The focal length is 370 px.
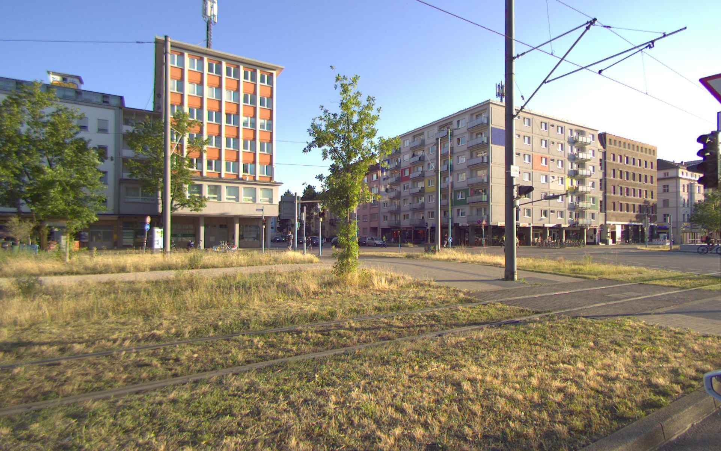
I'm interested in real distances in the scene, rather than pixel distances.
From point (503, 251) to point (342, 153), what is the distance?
19.9 ft

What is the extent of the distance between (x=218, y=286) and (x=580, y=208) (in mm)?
72898

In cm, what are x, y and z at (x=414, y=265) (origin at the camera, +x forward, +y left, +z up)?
(1459, -202, -143)

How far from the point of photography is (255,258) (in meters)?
16.7

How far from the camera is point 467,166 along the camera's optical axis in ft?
192

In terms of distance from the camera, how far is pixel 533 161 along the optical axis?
60380mm

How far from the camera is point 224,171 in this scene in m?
44.9

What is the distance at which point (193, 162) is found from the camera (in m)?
43.2

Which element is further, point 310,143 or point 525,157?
point 525,157

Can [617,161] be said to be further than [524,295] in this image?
Yes

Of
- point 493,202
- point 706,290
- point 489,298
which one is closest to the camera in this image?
point 489,298

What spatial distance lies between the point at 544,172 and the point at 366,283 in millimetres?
60996

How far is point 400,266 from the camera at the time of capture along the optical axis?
14.3 meters

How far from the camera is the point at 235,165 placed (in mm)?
45532

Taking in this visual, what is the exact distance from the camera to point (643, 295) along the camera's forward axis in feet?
29.0

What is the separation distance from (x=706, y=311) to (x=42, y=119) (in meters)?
46.0

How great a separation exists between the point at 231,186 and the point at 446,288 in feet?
133

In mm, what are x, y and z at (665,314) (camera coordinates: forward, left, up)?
(6614, -5407, -1483)

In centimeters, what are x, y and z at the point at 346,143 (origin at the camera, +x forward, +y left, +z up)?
(1055, 48, 232)

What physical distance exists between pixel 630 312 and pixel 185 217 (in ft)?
165

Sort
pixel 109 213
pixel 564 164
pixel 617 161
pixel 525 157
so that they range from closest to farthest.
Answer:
pixel 109 213 → pixel 525 157 → pixel 564 164 → pixel 617 161

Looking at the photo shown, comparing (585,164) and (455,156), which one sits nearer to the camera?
(455,156)

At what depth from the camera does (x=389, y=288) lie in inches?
378
